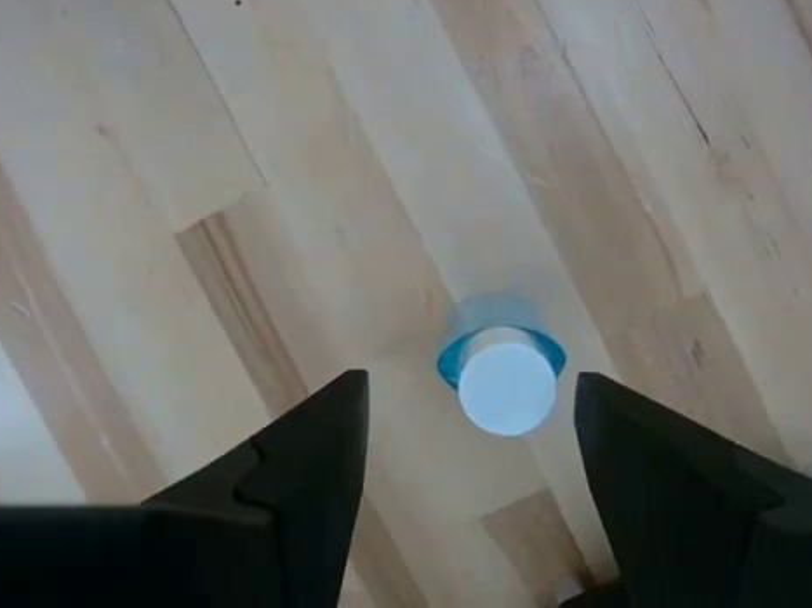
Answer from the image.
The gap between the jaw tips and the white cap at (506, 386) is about 1 inch.
